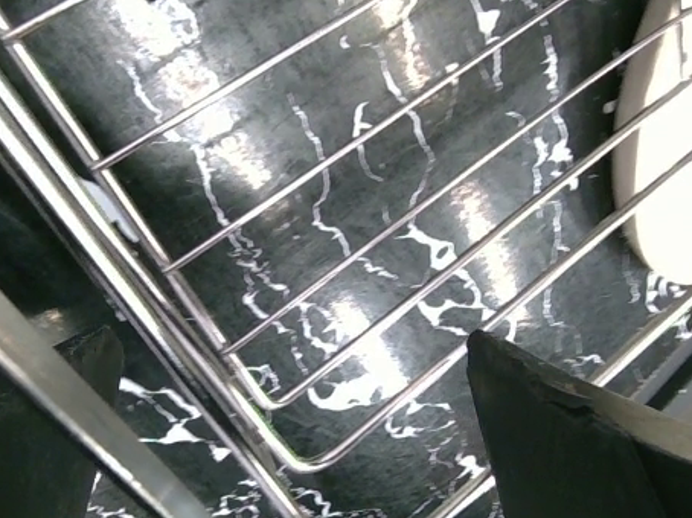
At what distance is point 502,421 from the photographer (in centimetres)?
12.8

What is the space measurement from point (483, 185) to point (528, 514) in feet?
0.455

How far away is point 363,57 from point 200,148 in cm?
5.7

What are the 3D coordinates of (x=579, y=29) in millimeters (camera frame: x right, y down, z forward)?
(87, -85, 227)

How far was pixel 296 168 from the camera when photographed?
0.180 m

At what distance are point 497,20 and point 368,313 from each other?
0.361ft

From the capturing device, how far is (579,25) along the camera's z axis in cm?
22.6

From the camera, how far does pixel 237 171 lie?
17.0cm

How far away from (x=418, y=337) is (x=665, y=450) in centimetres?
16.3

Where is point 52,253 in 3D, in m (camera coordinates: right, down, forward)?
(-0.076, -0.001, 0.149)

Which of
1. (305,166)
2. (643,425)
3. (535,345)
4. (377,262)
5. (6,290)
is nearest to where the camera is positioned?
(643,425)

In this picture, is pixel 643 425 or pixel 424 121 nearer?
pixel 643 425

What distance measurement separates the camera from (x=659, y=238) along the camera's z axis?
29.4 cm

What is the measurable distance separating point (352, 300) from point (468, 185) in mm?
61

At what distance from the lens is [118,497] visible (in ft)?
0.618

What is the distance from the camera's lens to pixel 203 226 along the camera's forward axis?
17.0cm

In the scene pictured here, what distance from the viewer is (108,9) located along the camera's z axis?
0.447 feet

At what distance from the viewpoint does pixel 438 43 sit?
193mm

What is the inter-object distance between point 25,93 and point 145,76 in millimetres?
29

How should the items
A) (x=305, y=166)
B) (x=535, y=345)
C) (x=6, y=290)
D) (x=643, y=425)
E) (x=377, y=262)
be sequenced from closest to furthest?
(x=643, y=425) → (x=6, y=290) → (x=305, y=166) → (x=377, y=262) → (x=535, y=345)

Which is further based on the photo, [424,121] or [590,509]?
[424,121]

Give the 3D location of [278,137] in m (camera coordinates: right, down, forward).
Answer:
(-0.020, -0.035, 0.173)
